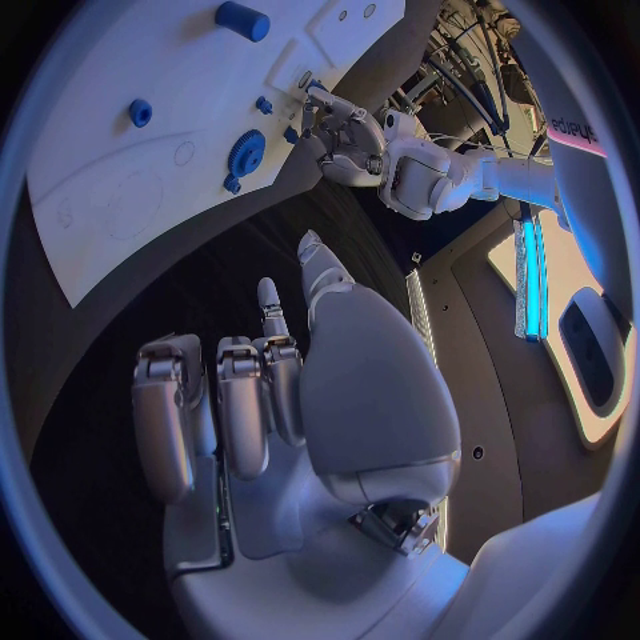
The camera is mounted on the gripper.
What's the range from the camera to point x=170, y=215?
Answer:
16.0 cm
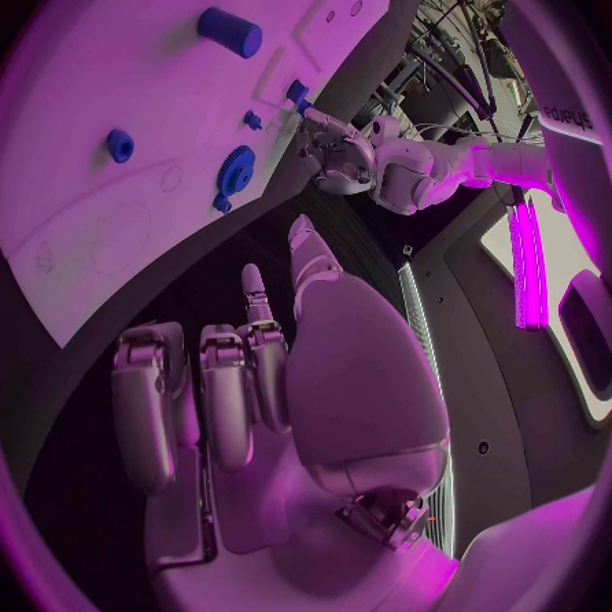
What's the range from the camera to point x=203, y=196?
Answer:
19.4 cm
